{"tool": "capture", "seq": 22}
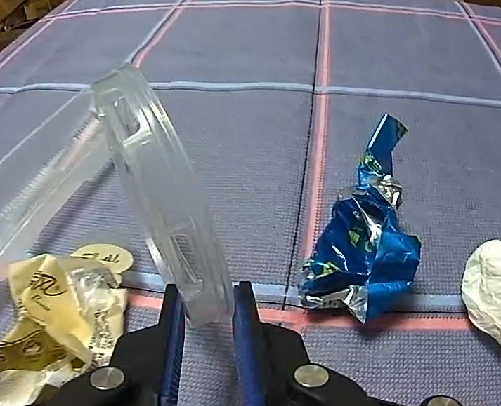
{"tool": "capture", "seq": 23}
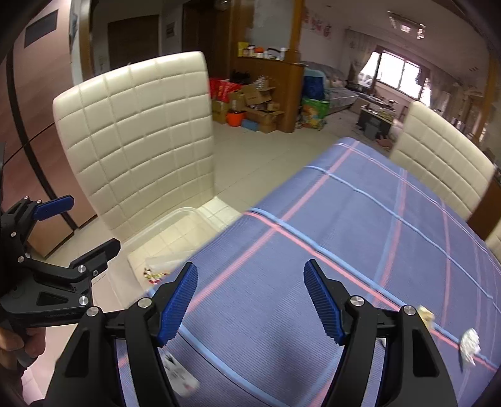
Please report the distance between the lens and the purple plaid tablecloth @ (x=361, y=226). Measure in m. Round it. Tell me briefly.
It's about 0.26 m away.
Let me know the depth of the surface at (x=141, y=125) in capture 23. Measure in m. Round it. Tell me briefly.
The depth is 0.38 m.
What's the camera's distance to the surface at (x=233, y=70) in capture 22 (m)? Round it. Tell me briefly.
Roughly 0.32 m from the viewpoint.
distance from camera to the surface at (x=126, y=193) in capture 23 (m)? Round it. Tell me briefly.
Approximately 0.43 m.
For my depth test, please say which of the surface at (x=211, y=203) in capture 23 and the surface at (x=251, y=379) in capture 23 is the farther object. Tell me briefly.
The surface at (x=211, y=203) in capture 23 is the farther one.
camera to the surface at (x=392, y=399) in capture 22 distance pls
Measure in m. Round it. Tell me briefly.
Approximately 0.15 m.
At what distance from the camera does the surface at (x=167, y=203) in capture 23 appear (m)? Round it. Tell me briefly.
Approximately 0.56 m.
